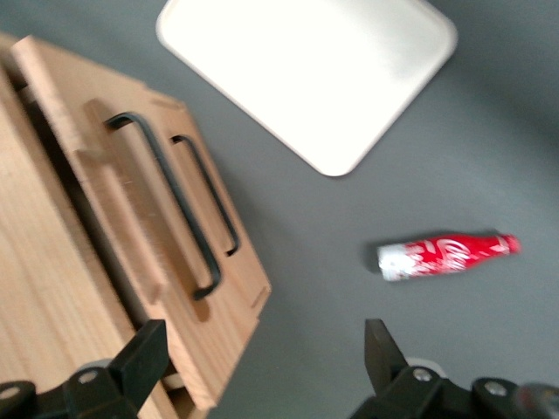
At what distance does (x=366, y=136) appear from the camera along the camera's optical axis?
1.657 ft

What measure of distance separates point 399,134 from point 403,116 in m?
0.027

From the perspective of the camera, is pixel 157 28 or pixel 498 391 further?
pixel 157 28

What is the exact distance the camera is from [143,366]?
0.385 feet

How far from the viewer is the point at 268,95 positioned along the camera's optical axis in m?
0.519

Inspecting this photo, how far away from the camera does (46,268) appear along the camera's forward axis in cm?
23.8

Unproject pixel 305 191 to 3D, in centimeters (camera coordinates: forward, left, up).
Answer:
(53.5, -3.5, 2.9)

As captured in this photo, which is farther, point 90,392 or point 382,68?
point 382,68

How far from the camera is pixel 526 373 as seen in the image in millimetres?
520

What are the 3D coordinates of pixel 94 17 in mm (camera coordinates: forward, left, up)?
(547, 310, 317)

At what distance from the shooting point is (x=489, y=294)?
511mm

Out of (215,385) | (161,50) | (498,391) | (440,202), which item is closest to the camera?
(498,391)

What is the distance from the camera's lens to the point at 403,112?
492 millimetres

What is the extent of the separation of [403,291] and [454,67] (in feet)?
1.116

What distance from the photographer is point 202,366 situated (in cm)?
26.1

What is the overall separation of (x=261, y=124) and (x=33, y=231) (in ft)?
1.179

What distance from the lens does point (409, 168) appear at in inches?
19.82

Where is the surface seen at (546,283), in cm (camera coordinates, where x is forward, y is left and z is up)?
(49.5, -39.0, -10.9)

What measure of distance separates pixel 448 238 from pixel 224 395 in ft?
1.573

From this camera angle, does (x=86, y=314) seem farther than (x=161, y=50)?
No

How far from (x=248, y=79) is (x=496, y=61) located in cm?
35.4

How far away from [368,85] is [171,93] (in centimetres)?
31.1

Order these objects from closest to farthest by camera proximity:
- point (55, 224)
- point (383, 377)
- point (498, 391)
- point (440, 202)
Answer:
point (498, 391)
point (383, 377)
point (55, 224)
point (440, 202)
